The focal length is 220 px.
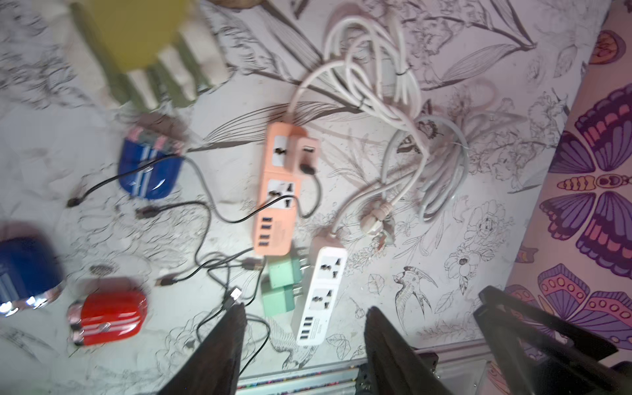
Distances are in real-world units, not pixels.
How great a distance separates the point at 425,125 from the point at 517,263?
44.0cm

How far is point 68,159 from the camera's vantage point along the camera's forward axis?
0.229 m

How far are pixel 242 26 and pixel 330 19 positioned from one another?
10.9 centimetres

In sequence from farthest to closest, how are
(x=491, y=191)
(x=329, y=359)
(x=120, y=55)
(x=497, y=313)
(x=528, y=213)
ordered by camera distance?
1. (x=528, y=213)
2. (x=491, y=191)
3. (x=329, y=359)
4. (x=120, y=55)
5. (x=497, y=313)

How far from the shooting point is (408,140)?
352mm

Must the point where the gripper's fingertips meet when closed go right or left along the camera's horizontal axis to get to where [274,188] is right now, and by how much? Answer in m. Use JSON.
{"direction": "left", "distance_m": 0.038}

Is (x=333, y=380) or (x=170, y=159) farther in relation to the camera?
(x=333, y=380)

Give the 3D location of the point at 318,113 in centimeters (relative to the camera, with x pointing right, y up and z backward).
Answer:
(1.7, 10.1, -29.7)

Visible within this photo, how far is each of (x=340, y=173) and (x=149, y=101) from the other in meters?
0.243

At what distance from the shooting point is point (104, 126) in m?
0.232

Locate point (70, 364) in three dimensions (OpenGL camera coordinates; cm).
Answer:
(-29.5, -20.2, -27.8)

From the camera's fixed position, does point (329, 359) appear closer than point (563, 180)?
Yes

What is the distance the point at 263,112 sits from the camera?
0.275 m

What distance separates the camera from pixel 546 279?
479 mm

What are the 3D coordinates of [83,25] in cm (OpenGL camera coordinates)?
(-20.1, 14.3, -20.0)

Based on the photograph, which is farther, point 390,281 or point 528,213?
point 528,213

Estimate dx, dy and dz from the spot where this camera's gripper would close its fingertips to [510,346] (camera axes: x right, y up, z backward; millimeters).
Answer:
(148, -53, -64)

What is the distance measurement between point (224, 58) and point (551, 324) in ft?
1.281

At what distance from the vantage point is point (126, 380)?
30.4cm

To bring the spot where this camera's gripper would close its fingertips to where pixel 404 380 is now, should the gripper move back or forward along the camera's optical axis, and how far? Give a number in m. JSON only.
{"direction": "back", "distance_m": 0.035}

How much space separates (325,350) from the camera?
0.406 meters

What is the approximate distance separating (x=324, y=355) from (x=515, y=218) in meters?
0.496

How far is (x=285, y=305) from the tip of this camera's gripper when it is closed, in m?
0.252

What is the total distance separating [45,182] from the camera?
8.98 inches

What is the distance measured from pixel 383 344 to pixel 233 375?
0.049m

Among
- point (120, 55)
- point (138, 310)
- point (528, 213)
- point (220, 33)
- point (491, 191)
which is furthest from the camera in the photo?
point (528, 213)

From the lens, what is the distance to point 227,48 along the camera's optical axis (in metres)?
0.249
